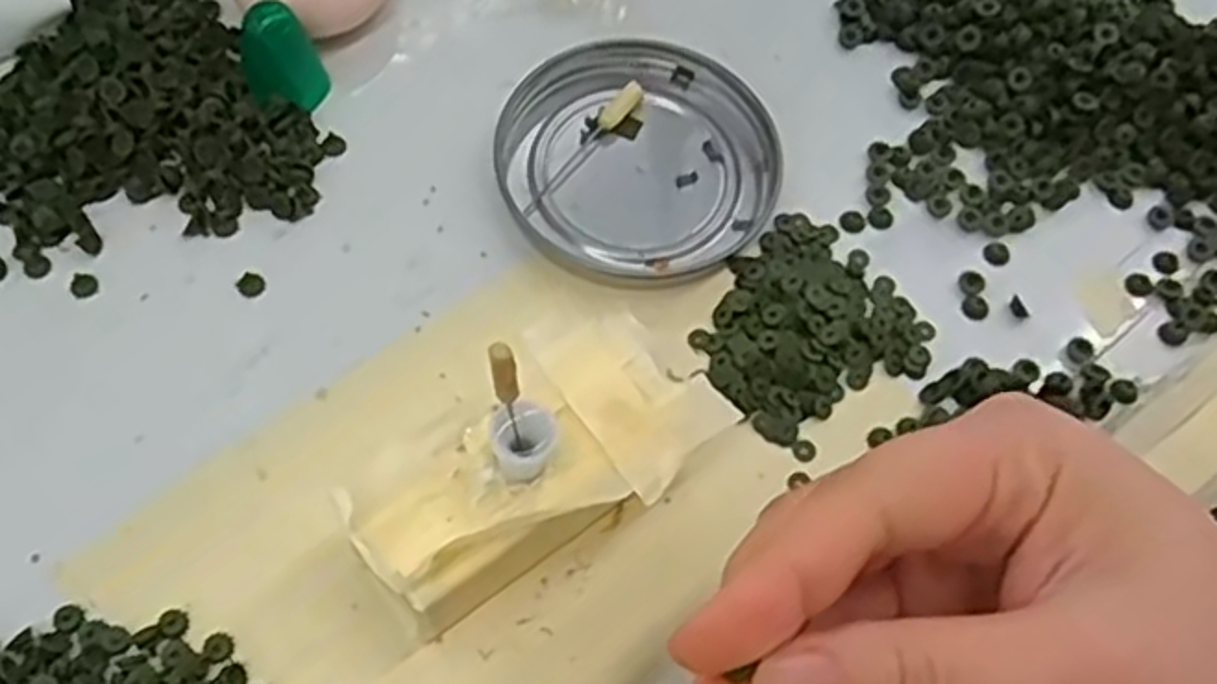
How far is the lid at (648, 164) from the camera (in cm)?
29.8
